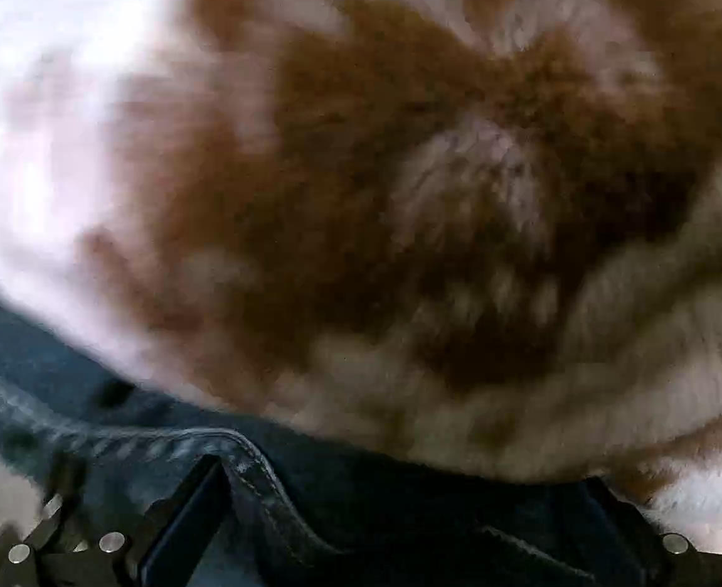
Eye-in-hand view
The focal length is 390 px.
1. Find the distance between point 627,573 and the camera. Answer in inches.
1.9 in
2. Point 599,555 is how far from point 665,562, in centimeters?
1.8 cm
